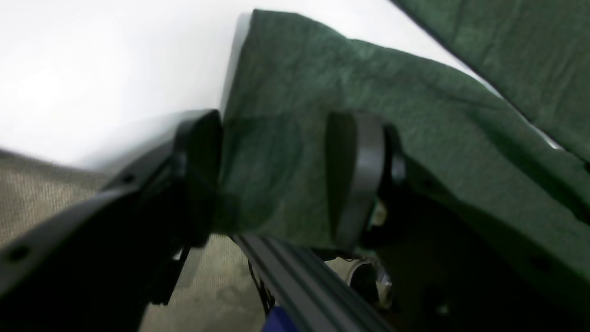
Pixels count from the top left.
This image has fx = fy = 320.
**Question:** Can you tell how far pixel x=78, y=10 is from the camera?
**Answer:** about 89mm

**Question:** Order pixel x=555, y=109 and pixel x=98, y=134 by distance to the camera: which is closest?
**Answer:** pixel x=98, y=134

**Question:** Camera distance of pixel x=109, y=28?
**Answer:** about 93mm

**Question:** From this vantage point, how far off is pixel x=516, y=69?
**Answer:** about 181mm

